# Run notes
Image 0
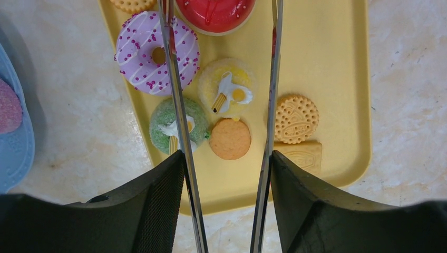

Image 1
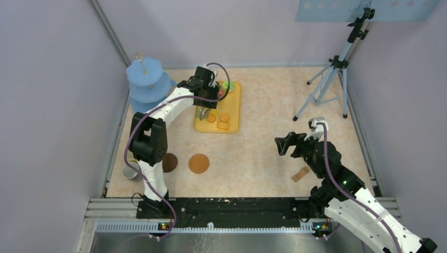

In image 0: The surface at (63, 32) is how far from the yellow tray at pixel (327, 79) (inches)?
9.8 inches
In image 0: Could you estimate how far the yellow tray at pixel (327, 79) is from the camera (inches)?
Maybe 8.6 inches.
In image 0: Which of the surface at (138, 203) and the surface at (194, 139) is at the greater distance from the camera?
The farther one is the surface at (194, 139).
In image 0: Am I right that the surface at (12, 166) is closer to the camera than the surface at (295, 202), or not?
nope
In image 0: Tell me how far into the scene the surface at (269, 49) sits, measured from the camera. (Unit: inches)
I'd say 8.3 inches.
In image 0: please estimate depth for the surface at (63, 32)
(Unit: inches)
Estimated at 8.0 inches.
